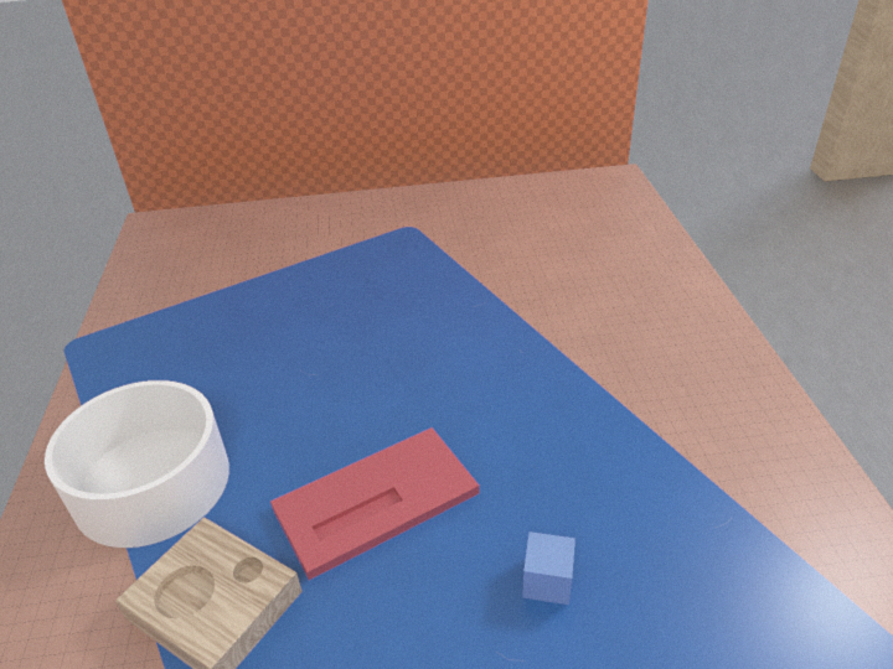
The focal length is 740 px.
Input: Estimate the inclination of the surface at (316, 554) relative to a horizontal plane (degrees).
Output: 0
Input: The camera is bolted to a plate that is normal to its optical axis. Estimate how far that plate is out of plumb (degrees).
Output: 39
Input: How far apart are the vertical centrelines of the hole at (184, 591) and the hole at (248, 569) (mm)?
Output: 37
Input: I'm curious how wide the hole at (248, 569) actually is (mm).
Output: 18
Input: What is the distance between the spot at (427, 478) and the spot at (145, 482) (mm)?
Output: 200
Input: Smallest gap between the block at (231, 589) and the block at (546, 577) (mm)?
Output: 135
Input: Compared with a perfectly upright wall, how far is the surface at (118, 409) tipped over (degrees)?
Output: 0
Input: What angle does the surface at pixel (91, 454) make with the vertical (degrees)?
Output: 0
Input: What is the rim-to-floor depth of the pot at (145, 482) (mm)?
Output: 46
